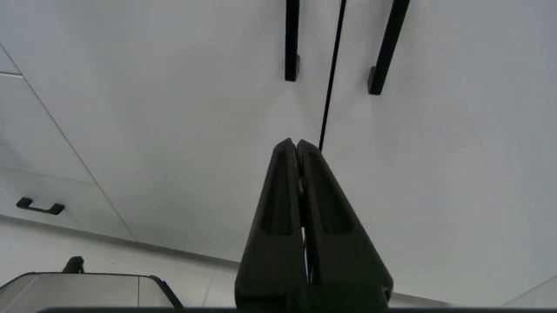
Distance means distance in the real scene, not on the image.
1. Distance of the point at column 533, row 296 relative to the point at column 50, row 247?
1073 millimeters
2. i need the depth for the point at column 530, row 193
324 millimeters
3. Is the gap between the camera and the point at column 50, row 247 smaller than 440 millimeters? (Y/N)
N
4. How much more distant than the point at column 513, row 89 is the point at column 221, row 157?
138 millimeters
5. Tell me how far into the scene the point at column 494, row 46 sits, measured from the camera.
225 millimeters
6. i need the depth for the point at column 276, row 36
248 millimeters
